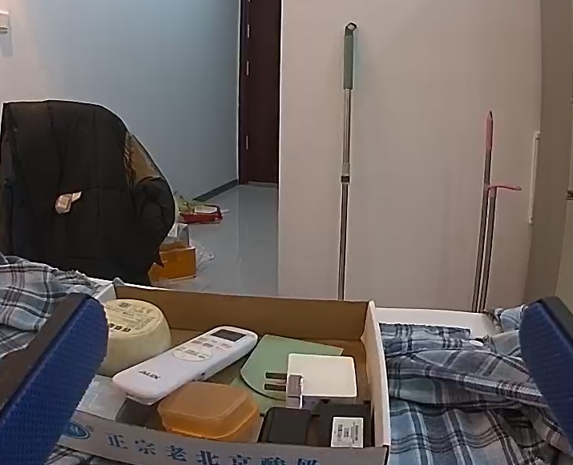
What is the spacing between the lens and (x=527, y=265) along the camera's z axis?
164.9 centimetres

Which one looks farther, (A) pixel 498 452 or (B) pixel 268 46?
(B) pixel 268 46

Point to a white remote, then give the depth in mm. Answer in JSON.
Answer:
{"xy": [184, 362], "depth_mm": 344}

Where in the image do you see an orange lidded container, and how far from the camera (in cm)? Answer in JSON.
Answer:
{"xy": [206, 410], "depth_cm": 28.3}

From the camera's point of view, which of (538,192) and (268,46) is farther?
(268,46)

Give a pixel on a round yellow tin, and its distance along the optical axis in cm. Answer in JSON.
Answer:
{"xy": [136, 326], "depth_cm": 35.9}

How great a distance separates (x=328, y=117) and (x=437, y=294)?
781 millimetres

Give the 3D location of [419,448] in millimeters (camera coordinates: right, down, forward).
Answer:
(84, 145, 295)

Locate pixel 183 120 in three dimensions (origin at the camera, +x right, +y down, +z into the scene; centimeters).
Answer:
(-79.3, -84.5, 365.8)

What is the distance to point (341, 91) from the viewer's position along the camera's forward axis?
1709 millimetres

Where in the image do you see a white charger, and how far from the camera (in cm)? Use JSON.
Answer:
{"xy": [324, 378], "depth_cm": 34.2}

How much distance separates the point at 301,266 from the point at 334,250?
0.153 metres

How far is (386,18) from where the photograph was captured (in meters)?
1.595

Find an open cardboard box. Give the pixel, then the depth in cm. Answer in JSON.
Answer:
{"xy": [232, 462], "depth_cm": 26.2}

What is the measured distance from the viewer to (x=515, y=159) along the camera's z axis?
5.182 feet

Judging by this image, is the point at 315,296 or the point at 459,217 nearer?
the point at 459,217

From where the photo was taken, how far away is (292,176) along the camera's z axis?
184.5 centimetres

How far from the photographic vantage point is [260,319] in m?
0.434

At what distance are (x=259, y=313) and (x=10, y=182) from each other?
1.407 m

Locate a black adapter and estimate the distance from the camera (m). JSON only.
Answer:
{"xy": [288, 426], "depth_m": 0.284}

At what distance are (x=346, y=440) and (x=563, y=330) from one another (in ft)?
0.744

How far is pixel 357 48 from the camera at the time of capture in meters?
1.655

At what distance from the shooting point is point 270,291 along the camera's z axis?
2362 millimetres
